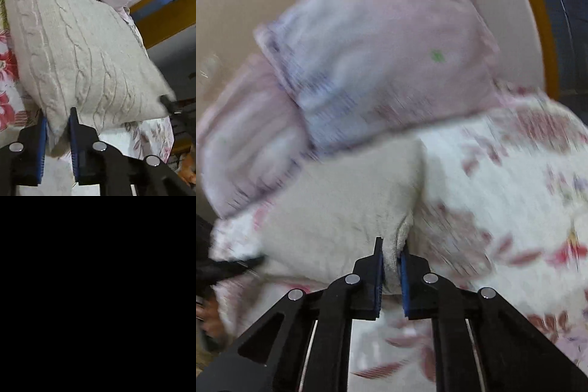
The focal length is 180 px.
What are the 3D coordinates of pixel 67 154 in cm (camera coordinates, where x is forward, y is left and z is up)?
(14.8, 2.5, -5.1)

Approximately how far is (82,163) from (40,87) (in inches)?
2.36

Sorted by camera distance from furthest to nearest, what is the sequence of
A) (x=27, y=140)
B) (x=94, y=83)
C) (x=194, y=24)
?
(x=194, y=24), (x=94, y=83), (x=27, y=140)

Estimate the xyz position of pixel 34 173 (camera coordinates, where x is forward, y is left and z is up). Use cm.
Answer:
(6.6, 2.5, -3.3)

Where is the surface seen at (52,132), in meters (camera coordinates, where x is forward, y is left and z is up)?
(0.112, 0.029, -0.024)

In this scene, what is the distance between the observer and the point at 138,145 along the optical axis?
285mm

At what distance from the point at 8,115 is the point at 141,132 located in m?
0.251

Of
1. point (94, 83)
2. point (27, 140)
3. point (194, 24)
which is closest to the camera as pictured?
point (27, 140)

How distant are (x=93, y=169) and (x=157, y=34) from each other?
170.6 cm

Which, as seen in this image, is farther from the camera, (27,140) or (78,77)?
(78,77)

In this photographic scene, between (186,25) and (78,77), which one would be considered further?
(186,25)

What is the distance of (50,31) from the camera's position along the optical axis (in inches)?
4.66

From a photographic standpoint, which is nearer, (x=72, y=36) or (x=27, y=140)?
(x=27, y=140)

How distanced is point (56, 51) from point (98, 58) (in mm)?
40

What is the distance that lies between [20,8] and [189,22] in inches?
65.49

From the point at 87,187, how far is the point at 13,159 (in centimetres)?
10.9

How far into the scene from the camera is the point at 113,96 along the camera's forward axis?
0.158 m

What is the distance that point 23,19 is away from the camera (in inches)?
4.56

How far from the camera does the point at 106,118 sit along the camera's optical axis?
17.1cm

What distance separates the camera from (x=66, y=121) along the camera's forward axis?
0.373 ft

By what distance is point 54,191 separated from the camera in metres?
0.124

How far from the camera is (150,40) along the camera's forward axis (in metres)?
1.600

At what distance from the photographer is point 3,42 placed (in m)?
0.132
